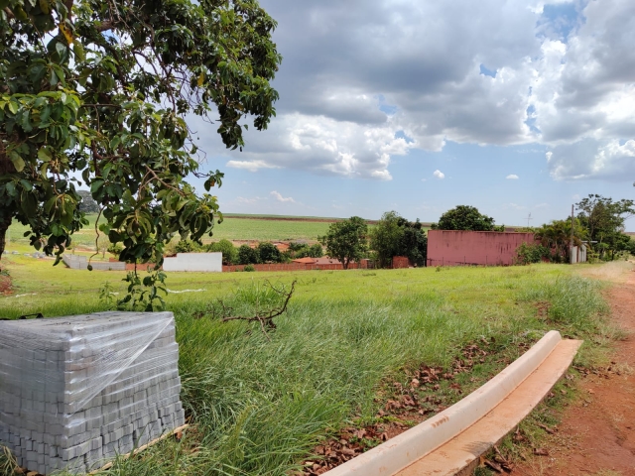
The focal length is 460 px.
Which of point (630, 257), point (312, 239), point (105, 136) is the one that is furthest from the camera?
point (312, 239)

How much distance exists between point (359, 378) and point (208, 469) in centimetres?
194

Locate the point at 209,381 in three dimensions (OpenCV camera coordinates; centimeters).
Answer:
(-82, 109, 351)

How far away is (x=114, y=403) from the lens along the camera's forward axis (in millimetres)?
2666

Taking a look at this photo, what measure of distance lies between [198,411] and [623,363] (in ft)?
17.7

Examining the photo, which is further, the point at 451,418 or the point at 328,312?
the point at 328,312

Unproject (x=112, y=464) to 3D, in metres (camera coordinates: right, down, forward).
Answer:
(-1.12, 1.24, 2.53)

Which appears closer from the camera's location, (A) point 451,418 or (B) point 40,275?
(A) point 451,418

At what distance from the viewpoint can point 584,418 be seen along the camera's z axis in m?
4.29

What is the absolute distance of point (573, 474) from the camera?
10.8 feet

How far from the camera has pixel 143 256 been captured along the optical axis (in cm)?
405

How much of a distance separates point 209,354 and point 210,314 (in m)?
2.29

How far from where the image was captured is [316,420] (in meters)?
3.33

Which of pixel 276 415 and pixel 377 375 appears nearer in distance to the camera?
pixel 276 415

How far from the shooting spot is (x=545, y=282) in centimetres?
1145

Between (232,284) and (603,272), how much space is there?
1450cm

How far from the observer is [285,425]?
3.08 meters

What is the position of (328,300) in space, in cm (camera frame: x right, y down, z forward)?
(22, 119, 874)

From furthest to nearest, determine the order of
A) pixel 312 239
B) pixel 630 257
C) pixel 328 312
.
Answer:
pixel 312 239, pixel 630 257, pixel 328 312

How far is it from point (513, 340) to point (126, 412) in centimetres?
526

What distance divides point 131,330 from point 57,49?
7.00ft

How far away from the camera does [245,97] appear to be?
6.19m

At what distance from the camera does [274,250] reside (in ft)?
179
